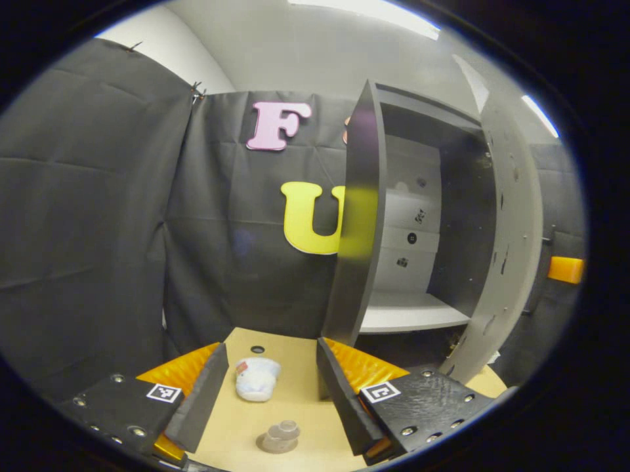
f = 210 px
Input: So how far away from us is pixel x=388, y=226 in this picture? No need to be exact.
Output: Maybe 0.68 m.
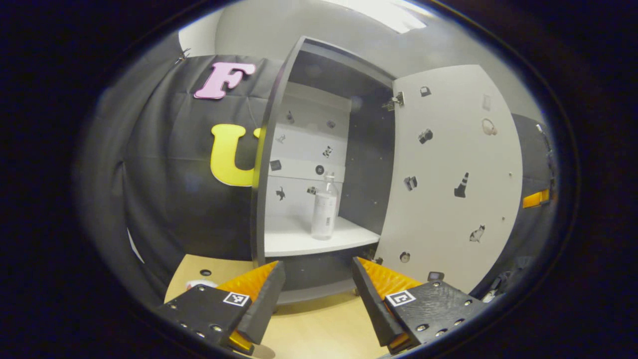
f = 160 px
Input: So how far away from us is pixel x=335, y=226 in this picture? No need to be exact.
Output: Maybe 0.55 m.
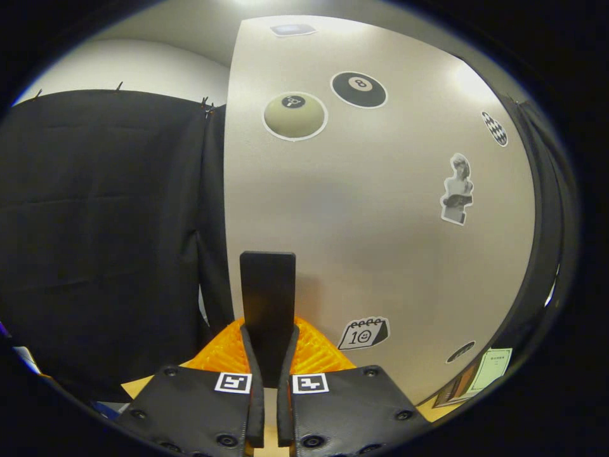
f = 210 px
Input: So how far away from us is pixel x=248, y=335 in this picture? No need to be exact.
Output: Maybe 0.10 m.
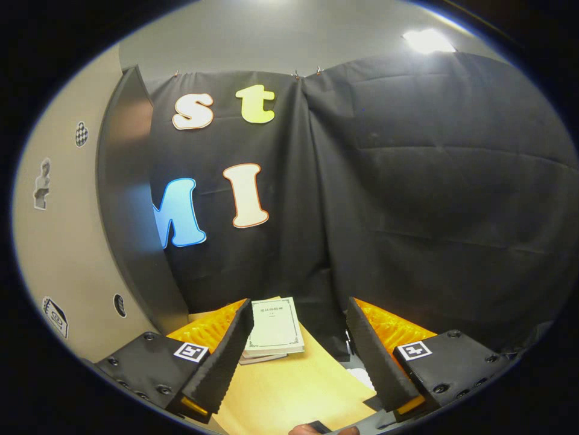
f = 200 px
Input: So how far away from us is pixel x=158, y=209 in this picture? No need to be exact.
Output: Maybe 0.65 m.
